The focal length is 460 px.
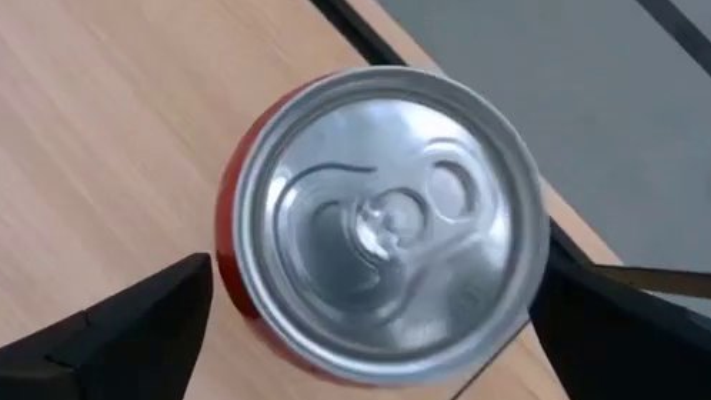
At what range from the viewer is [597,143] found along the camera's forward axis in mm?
1175

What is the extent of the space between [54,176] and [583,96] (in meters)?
1.241

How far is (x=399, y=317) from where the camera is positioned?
0.269 feet

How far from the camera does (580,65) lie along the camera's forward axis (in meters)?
1.193

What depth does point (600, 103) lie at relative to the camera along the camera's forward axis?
46.81 inches

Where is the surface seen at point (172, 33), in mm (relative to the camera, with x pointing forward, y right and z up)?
(200, -82, 74)

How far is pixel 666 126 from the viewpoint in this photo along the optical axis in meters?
1.209

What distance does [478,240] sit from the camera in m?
0.084

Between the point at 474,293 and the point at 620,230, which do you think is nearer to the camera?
the point at 474,293

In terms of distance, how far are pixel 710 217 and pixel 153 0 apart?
140.1 centimetres

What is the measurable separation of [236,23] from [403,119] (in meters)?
0.148

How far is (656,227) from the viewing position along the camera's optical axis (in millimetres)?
1173

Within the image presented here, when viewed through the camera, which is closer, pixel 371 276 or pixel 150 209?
pixel 371 276

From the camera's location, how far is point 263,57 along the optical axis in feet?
0.672

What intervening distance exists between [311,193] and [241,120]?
12.9cm

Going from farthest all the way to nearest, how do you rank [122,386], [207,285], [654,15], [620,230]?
[654,15] > [620,230] > [207,285] > [122,386]

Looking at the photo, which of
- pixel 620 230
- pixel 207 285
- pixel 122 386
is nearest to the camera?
pixel 122 386

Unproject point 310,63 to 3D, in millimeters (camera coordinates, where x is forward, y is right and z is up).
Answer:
(207, -21, 62)

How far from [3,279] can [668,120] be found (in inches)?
55.72

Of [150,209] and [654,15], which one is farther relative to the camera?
[654,15]

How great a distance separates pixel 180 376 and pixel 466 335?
53 mm

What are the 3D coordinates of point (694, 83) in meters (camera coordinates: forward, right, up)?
(1.235, 0.878, 0.303)

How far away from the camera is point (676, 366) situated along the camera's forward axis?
0.069 metres
